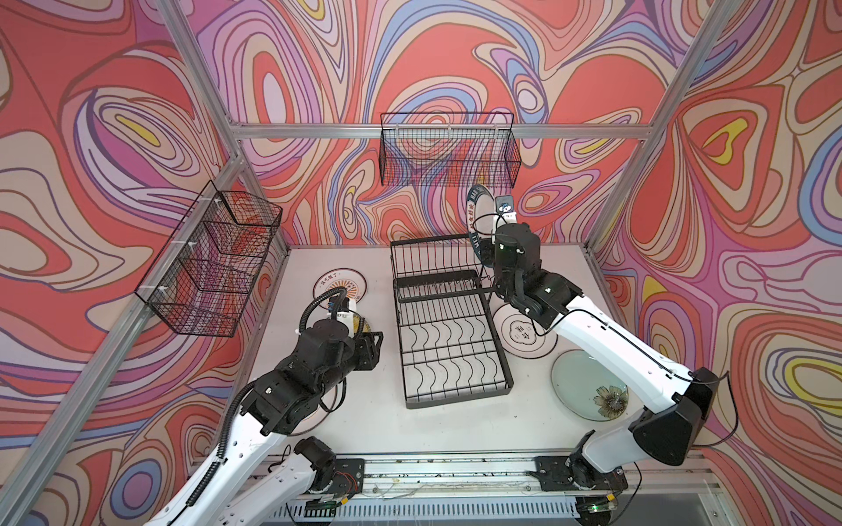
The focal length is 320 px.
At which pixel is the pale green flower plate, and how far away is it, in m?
(594, 394), 0.860 m
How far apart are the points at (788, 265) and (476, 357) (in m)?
0.66
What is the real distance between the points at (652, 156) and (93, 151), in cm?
130.0
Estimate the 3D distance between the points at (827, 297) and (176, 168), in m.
1.28
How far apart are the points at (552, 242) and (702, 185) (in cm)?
53.9
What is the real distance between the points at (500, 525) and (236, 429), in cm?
60.2
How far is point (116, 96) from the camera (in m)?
0.59
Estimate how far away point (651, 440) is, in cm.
45.7
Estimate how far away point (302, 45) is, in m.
0.78
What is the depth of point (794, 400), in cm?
57.8
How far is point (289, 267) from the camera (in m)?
1.18
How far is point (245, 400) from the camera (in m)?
0.46
